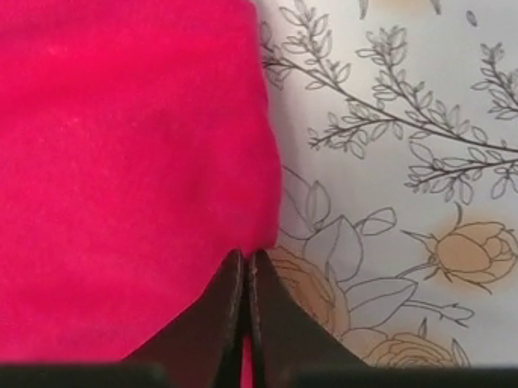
Is the crimson cloth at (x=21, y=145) less than 5 in from the gripper's fingertips?
Yep.
